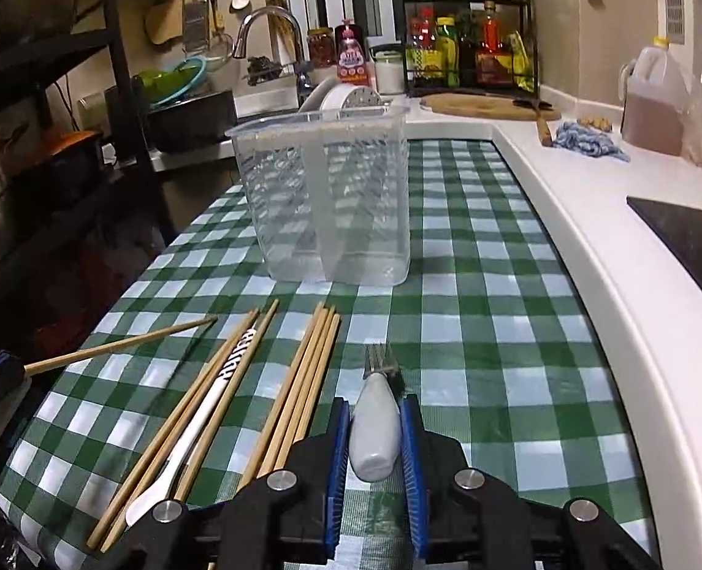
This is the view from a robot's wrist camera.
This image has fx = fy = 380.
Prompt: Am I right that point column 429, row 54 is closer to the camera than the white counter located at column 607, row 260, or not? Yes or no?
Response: no

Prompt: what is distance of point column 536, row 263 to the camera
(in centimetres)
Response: 34.2 cm from the camera.

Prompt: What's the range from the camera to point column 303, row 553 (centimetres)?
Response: Its depth is about 6.0 cm.

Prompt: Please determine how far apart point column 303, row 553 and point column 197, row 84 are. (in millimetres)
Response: I get 1387 mm.

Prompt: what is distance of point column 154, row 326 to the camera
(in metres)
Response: Roughly 0.334 m from the viewpoint.

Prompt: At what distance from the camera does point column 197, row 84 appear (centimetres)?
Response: Somewhere near 109.7 cm.

